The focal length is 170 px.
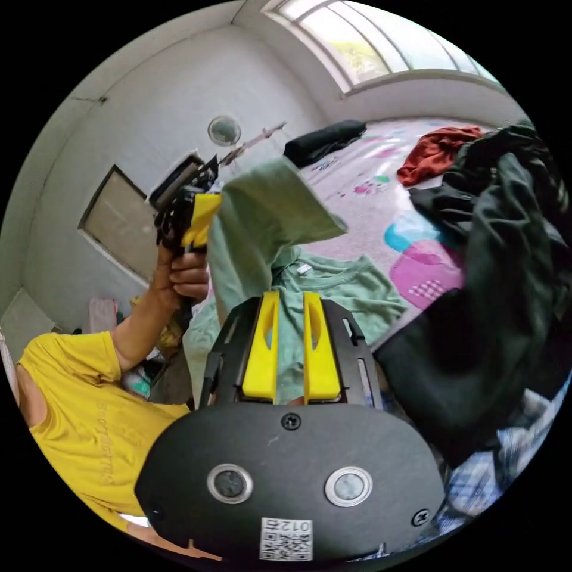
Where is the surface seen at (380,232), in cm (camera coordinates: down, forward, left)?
(-16.6, 40.4, -26.2)

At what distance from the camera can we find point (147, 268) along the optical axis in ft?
8.329

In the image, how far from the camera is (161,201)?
108.1 cm

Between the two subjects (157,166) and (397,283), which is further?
(157,166)

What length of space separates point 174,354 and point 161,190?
3106mm

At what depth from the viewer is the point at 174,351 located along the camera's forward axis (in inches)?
111.16

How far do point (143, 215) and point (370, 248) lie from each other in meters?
3.368

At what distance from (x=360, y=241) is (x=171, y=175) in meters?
1.562

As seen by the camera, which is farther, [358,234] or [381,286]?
[358,234]

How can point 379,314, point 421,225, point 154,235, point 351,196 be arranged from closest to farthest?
point 379,314 < point 421,225 < point 351,196 < point 154,235

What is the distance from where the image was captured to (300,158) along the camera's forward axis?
4.142ft

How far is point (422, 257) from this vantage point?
0.299m

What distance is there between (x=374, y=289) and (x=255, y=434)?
0.344 meters

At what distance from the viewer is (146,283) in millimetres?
2667

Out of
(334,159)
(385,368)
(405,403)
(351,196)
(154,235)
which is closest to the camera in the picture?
(405,403)

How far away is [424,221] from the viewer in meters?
0.337

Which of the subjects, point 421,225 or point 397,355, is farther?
point 421,225

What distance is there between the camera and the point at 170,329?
2.739 meters

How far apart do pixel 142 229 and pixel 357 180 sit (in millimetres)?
3265

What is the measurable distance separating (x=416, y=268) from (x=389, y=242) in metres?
0.107

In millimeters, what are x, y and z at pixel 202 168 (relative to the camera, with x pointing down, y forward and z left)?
(-1036, 1073, 698)

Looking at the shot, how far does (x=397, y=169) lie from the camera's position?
53.0cm

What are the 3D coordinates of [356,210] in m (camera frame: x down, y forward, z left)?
(-0.282, 0.512, -0.244)
